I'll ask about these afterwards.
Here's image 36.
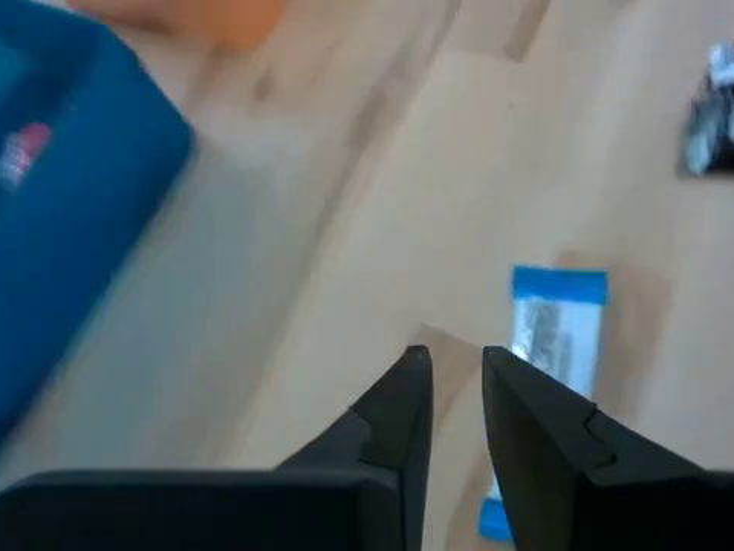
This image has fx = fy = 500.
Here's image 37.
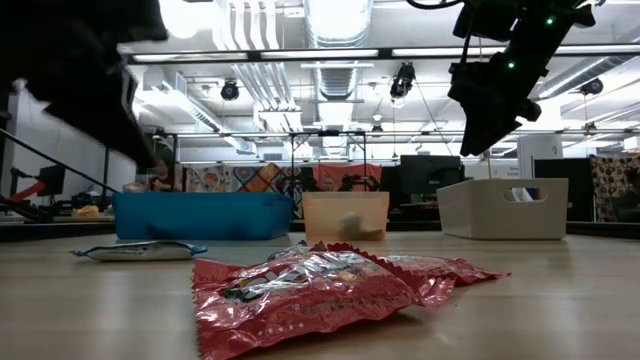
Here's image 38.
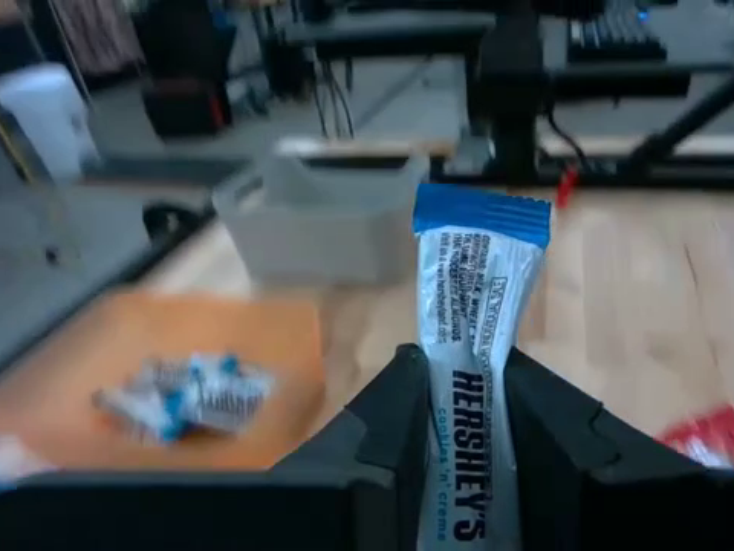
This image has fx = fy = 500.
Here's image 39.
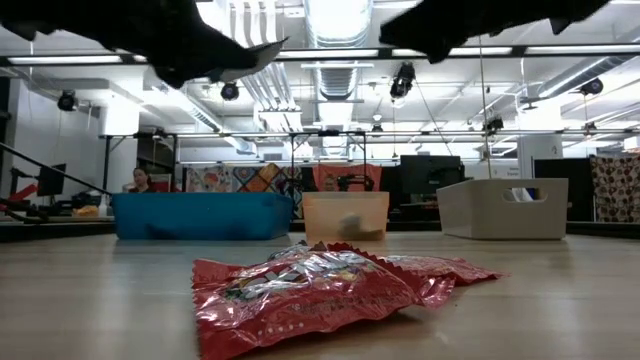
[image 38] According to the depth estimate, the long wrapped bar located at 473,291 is 101 millimetres from the camera.
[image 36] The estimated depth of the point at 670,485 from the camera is 38 millimetres.
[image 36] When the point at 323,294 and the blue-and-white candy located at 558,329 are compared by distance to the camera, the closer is the blue-and-white candy located at 558,329.
